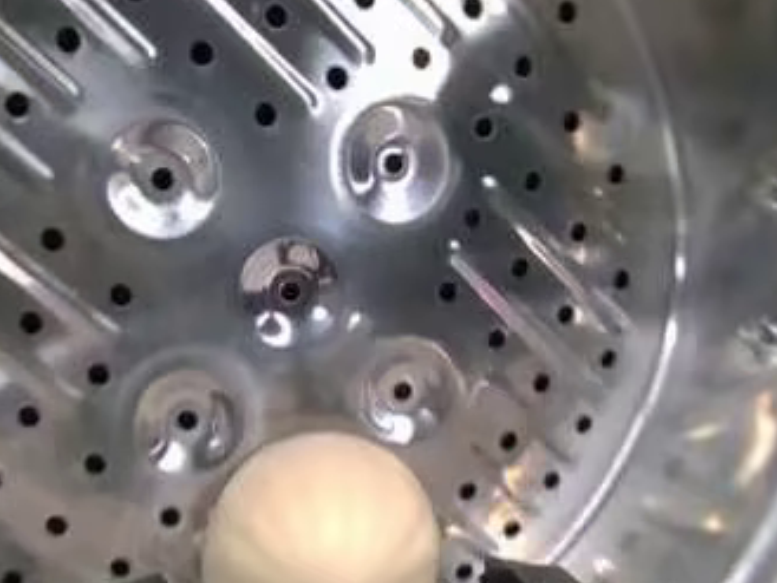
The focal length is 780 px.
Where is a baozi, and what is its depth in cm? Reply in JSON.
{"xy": [317, 541], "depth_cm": 24.5}
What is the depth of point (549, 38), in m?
0.243
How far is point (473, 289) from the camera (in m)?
0.259
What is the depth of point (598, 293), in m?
0.268
